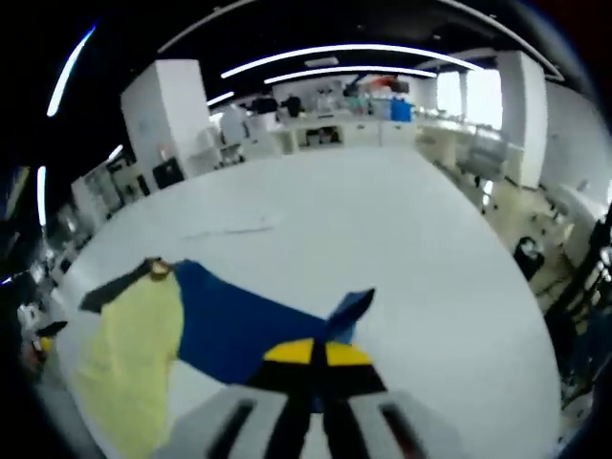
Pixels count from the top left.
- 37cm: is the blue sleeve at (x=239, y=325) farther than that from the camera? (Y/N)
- N
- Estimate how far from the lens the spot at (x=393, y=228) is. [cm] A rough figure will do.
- 34cm.
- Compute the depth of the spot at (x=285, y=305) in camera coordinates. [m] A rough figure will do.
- That's 0.25m.
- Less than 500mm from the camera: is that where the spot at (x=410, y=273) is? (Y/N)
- Y
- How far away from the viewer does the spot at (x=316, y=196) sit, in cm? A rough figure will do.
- I'd estimate 48cm.
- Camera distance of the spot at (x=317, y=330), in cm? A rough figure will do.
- Depth: 22cm.
